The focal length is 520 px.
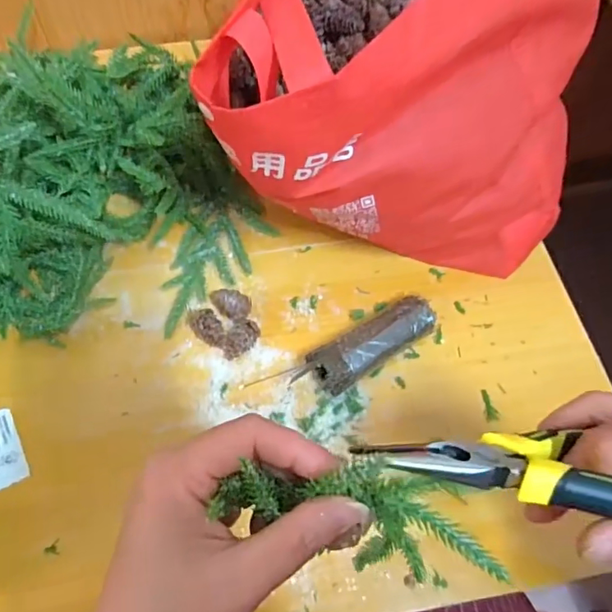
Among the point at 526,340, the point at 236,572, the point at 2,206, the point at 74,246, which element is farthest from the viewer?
the point at 526,340

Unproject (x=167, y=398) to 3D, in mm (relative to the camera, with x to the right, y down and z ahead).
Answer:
(-111, 74, 403)

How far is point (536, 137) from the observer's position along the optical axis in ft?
1.362

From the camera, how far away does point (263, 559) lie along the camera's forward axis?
187mm

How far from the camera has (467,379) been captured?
1.428ft

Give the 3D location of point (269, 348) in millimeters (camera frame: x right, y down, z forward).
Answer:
(-32, 36, 429)

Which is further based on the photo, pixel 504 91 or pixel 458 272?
pixel 458 272

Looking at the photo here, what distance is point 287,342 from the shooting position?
0.434 meters

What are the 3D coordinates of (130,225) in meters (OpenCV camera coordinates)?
(-0.156, -0.071, 0.443)

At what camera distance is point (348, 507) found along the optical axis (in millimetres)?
194

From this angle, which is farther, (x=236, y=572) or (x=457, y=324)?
(x=457, y=324)

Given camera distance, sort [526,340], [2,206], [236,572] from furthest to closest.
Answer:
[526,340], [2,206], [236,572]

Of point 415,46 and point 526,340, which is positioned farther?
point 526,340

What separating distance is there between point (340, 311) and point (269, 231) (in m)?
0.103

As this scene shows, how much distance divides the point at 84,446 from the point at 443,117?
1.169 ft

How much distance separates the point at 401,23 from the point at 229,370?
0.881ft

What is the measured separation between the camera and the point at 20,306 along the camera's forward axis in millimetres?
402

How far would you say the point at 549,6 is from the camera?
36.0 cm

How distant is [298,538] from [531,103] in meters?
0.351

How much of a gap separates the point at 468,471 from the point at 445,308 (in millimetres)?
276

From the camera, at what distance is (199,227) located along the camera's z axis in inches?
18.59

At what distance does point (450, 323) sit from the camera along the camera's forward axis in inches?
17.99

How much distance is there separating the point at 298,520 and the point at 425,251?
0.316m
